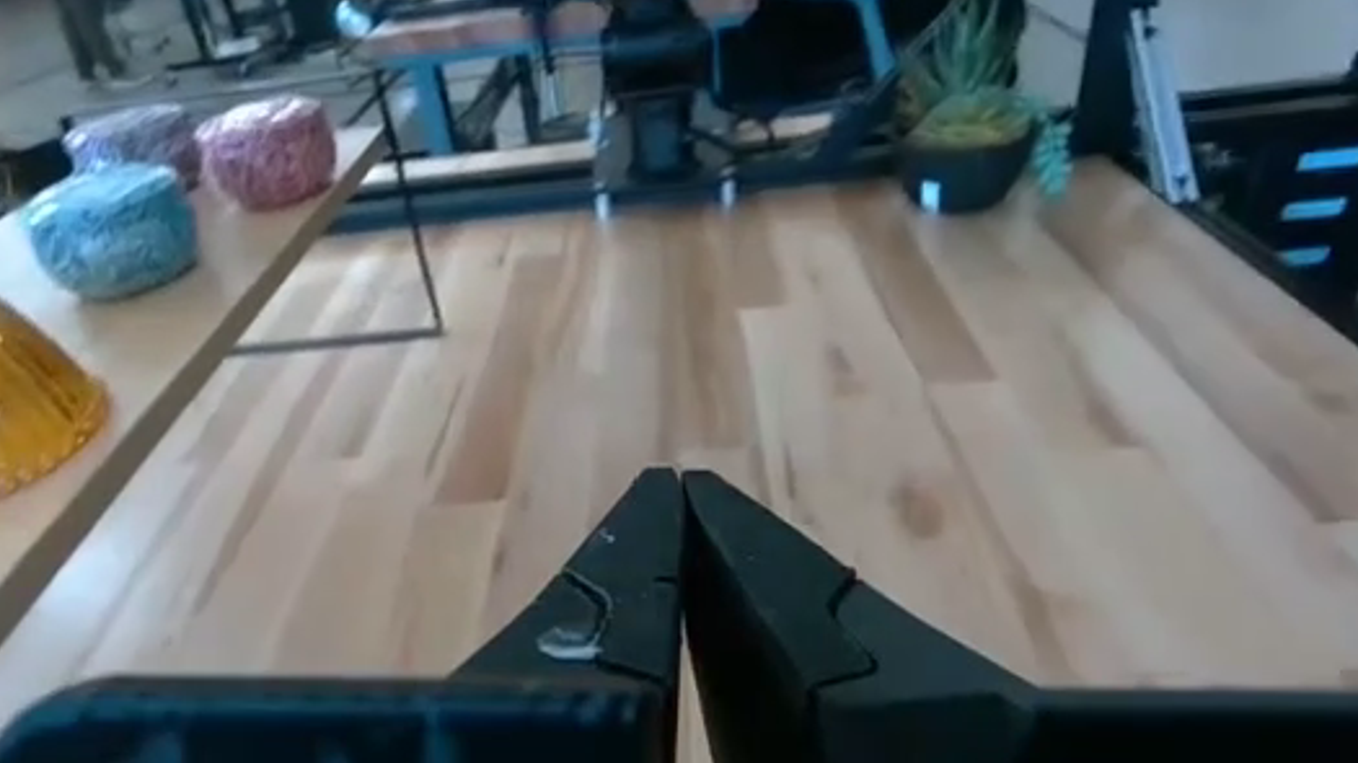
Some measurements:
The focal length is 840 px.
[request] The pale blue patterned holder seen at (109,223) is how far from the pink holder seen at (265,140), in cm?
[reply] 9 centimetres
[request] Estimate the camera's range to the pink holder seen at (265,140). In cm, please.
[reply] 39 centimetres
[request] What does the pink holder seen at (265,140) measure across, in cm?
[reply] 6 centimetres
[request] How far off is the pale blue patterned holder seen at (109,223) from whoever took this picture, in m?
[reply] 0.32 metres
